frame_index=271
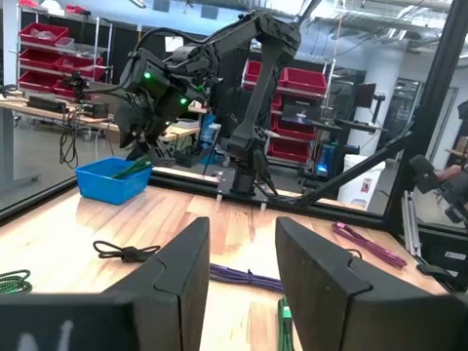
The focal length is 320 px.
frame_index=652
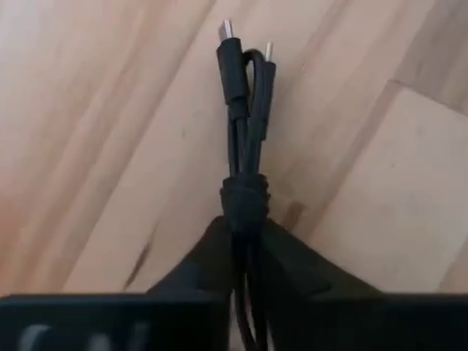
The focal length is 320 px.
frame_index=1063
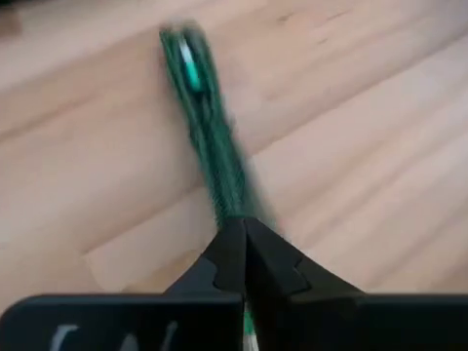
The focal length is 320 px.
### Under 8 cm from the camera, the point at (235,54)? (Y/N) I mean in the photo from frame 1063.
N

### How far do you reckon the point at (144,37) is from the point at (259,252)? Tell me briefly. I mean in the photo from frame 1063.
Approximately 15 cm.

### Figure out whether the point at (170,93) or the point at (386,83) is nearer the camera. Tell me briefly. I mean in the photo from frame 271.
The point at (170,93), it seems.

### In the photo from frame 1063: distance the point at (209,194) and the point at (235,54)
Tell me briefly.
They're about 9 cm apart.

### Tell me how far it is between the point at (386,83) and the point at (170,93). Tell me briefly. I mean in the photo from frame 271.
Around 478 cm, point to point.

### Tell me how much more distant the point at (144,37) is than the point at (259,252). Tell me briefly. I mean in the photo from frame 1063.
The point at (144,37) is 10 cm farther back.

